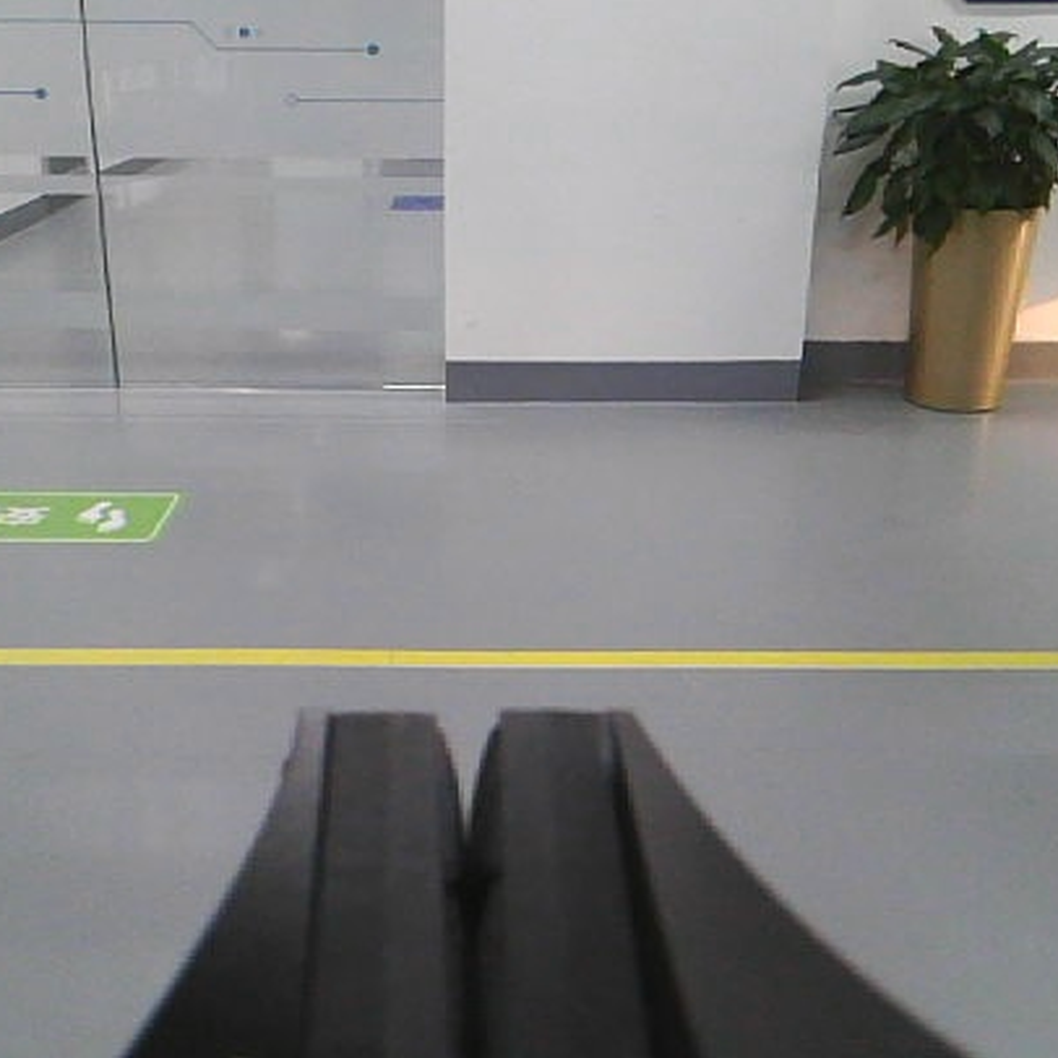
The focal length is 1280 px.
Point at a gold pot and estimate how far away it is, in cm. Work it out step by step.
Pixel: (968, 287)
Edges: (939, 407), (981, 213)
Apparent size = √((981 − 939)² + (407 − 213)²) = 198 px
True size ≈ 51.0 cm
Depth = focal length × true size / apparent size = 1280 × 51.0 / 198 = 329.7 cm
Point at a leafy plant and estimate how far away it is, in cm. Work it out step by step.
Pixel: (983, 126)
Edges: (981, 32), (981, 209)
Apparent size = 209 − 32 = 177 px
True size ≈ 42.8 cm
Depth = focal length × true size / apparent size = 1280 × 42.8 / 177 = 309.5 cm
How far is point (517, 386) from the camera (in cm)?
342.1
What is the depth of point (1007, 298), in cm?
326.6
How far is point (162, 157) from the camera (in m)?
3.292
